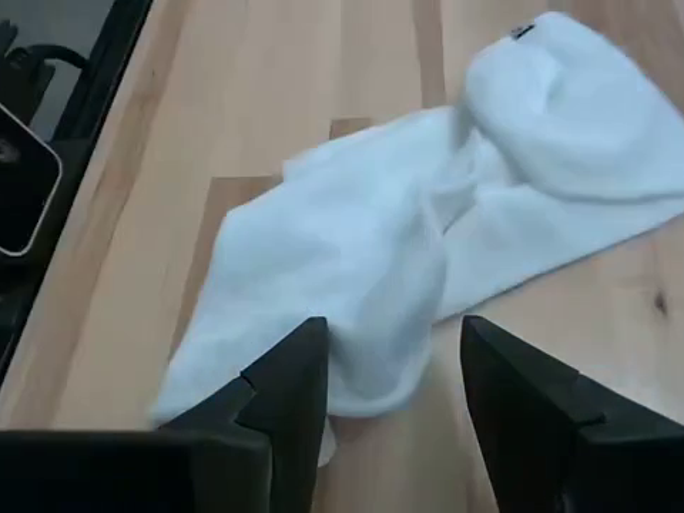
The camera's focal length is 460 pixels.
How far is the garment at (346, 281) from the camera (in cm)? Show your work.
Physical size ≈ 18.2 cm
Endpoints: (152, 412), (647, 81)
Size in pixels = sqrt((647 - 152)^2 + (412 - 81)^2) = 595 px
Distance from the camera = focal length * physical size / size in pixels = 460 * 18.2 / 595 = 14.1 cm
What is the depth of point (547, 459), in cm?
6.7
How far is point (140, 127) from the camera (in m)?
0.186
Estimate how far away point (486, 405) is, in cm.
8.8
